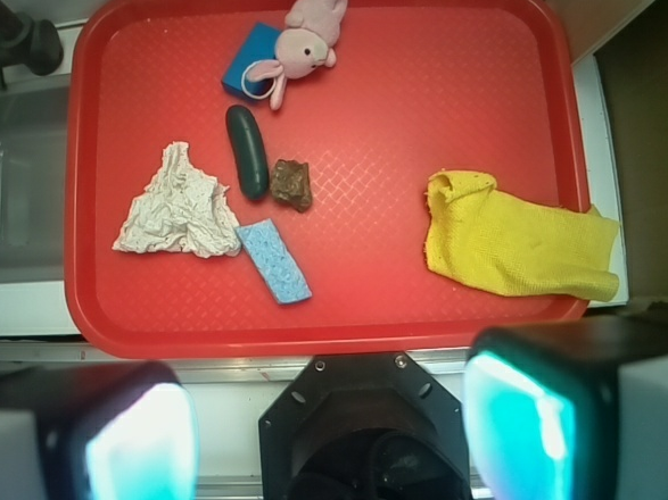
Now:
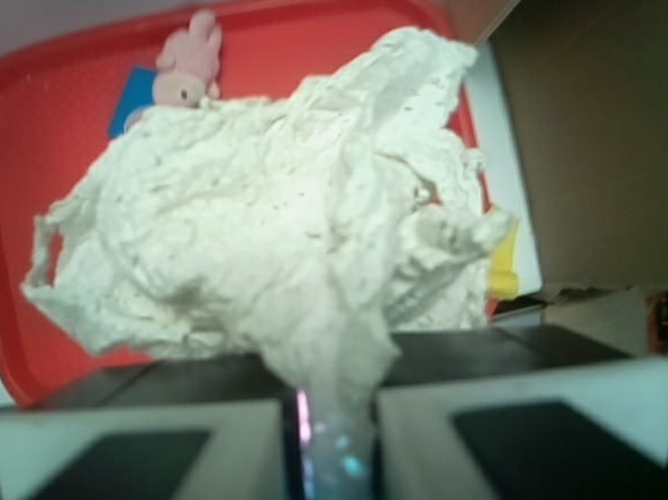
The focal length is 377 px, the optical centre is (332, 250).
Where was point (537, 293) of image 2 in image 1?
[622, 307]
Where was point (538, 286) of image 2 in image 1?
[624, 300]
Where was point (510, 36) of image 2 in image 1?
[620, 49]
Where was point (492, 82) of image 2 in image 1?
[597, 91]
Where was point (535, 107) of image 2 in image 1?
[641, 117]
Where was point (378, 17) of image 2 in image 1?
[494, 15]
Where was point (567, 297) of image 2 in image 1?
[655, 312]
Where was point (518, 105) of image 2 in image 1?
[622, 115]
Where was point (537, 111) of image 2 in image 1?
[643, 121]
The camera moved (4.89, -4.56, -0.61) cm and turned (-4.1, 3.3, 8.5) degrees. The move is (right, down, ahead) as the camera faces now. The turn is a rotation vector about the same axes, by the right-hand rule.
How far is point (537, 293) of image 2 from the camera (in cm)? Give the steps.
Same point in image 1: (622, 307)
Lens distortion: too large to triangulate
Estimated depth ≈ 31.2 cm
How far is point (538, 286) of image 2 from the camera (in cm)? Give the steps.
Same point in image 1: (624, 300)
Lens distortion: too large to triangulate
Estimated depth ≈ 31.3 cm
